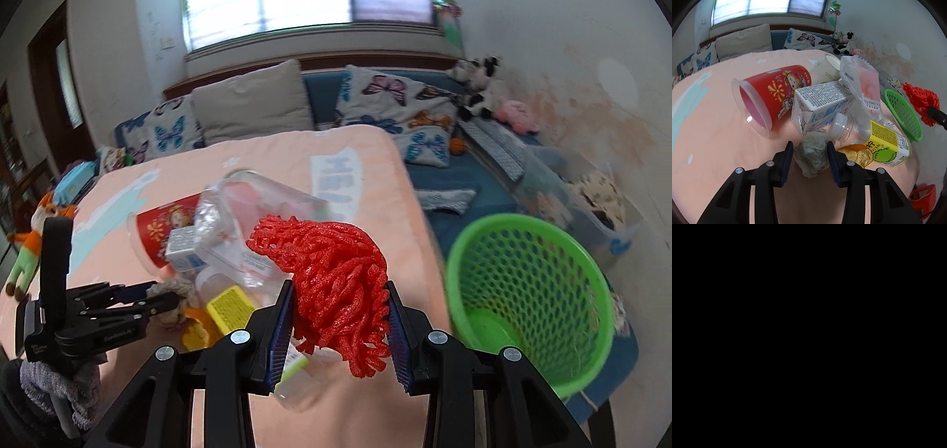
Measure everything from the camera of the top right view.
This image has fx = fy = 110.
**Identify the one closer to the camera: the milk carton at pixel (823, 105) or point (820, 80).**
milk carton at pixel (823, 105)

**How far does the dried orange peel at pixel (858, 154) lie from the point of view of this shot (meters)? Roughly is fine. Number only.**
0.11

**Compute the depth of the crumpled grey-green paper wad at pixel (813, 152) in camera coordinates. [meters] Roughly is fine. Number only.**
0.10

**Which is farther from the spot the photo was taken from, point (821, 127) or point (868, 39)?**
point (868, 39)

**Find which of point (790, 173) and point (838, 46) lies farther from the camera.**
point (838, 46)

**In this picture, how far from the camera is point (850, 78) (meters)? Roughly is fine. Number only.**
0.12

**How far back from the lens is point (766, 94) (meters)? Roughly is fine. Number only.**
0.10

